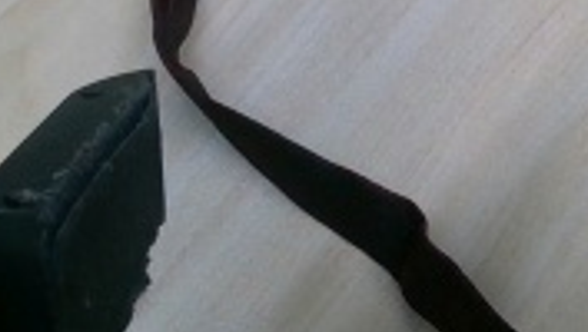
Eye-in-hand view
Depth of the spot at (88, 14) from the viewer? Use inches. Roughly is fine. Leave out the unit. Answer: 7
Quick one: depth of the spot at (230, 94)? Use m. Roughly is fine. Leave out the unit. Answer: 0.15
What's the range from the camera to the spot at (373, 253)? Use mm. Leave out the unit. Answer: 141
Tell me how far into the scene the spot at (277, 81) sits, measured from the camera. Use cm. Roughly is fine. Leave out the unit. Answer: 15
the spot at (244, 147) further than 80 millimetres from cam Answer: Yes.
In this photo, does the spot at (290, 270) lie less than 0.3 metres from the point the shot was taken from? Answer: Yes.
